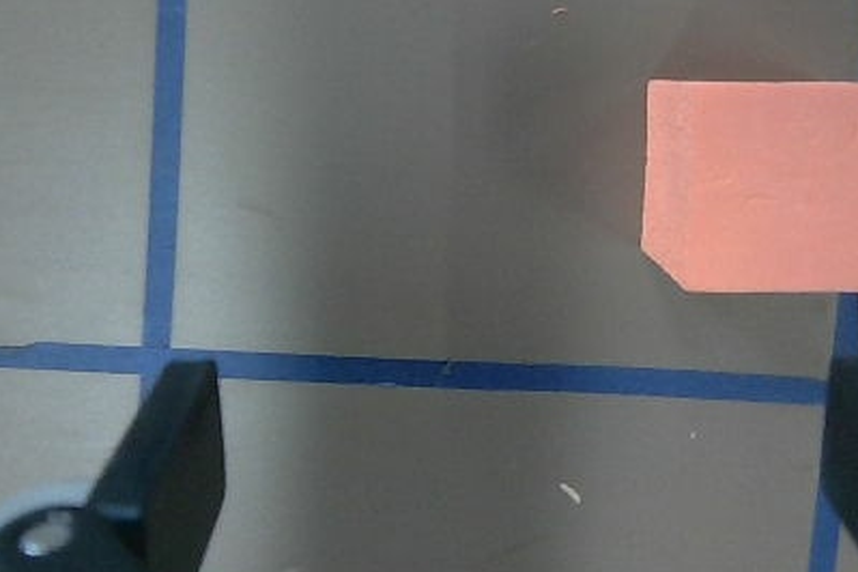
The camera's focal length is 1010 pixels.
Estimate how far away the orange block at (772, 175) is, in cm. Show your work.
Real span ~ 6.0 cm
Edge pixels: (771, 292), (774, 83)
Span in the image = sqrt((774 - 771)**2 + (292 - 83)**2) = 209 px
Distance from the camera = focal length * real span / span in the image = 1010 * 6.0 / 209 = 29.0 cm
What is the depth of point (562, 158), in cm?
34.7
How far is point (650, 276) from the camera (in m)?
0.352
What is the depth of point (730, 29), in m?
0.343
